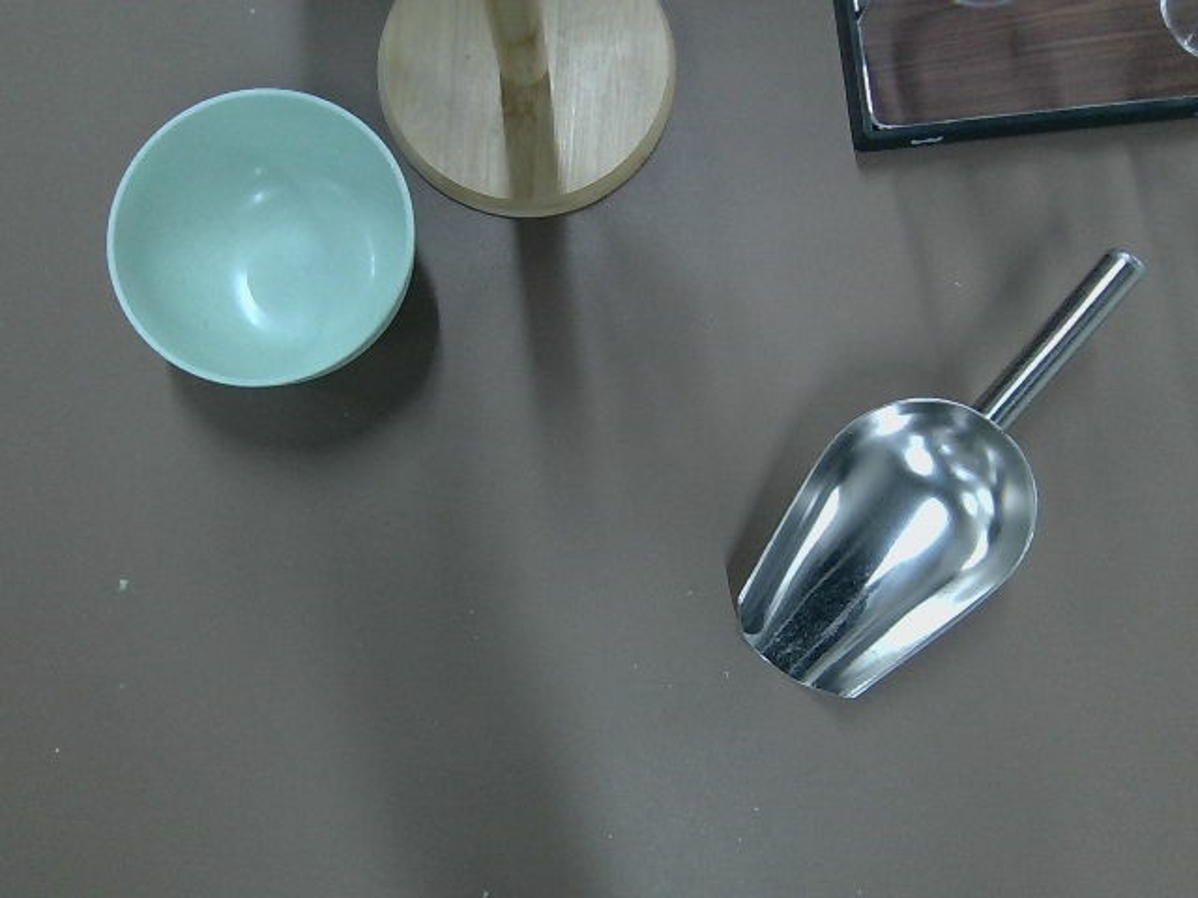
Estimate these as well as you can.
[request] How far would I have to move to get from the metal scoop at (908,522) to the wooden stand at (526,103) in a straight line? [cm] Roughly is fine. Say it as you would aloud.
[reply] twenty-seven centimetres
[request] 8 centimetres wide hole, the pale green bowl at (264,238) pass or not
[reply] nope
